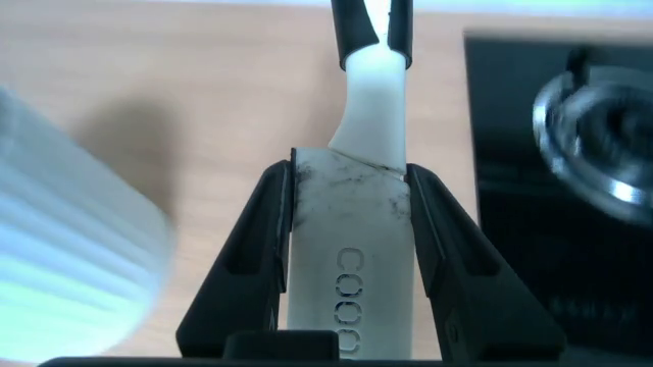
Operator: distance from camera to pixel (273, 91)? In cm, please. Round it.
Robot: Roughly 46 cm
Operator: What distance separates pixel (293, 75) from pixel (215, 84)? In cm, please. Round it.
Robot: Roughly 11 cm
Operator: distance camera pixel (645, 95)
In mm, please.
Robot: Roughly 380 mm
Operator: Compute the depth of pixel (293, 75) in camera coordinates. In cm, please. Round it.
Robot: Roughly 48 cm
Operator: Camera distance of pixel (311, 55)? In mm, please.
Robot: Roughly 501 mm
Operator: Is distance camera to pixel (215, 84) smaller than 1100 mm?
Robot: Yes
